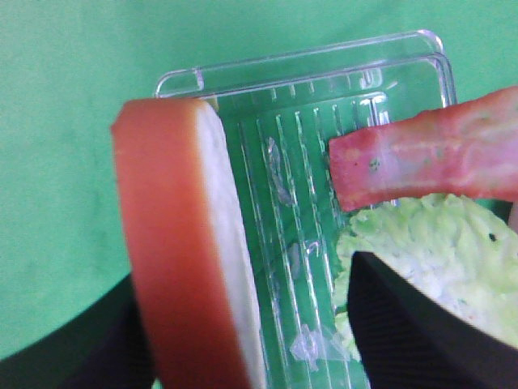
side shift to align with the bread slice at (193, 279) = Left 1.2 centimeters.
